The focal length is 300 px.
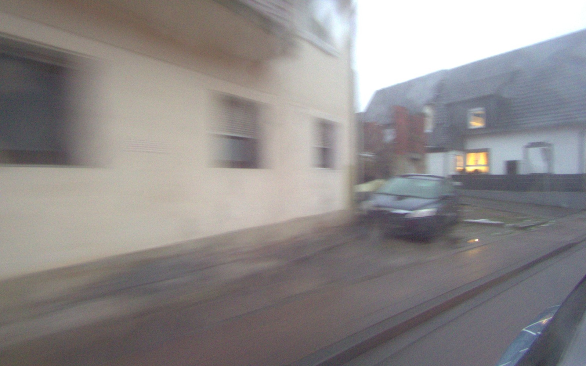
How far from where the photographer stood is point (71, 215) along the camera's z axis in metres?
3.29

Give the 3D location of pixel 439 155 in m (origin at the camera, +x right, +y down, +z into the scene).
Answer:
(9.06, -1.42, 18.27)

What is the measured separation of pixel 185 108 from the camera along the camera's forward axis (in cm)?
441

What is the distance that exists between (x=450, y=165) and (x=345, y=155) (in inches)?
484

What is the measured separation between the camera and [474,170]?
63.3 feet

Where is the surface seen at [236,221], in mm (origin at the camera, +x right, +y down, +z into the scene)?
(-898, 689, 5194)

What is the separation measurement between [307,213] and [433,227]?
2.78m

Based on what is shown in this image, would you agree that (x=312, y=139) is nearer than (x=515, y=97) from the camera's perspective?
Yes

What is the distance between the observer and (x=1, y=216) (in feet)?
9.33

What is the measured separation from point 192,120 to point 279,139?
2.05 metres

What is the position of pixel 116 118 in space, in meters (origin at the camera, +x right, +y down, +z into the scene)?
(-2.09, -0.71, 3.67)

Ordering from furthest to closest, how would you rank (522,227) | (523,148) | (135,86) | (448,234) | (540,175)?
(523,148) → (540,175) → (522,227) → (448,234) → (135,86)

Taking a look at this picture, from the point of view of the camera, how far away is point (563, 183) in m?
14.7

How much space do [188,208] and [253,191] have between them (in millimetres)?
1377

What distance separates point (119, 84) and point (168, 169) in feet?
3.88

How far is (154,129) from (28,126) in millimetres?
1277

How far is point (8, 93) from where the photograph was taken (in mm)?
3141

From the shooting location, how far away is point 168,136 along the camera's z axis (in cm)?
424

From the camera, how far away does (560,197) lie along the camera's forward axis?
14666mm

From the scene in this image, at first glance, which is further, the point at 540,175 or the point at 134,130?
the point at 540,175

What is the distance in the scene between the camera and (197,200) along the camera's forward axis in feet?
14.9

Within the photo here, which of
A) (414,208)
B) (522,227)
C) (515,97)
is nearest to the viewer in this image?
(414,208)

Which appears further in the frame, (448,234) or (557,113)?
(557,113)
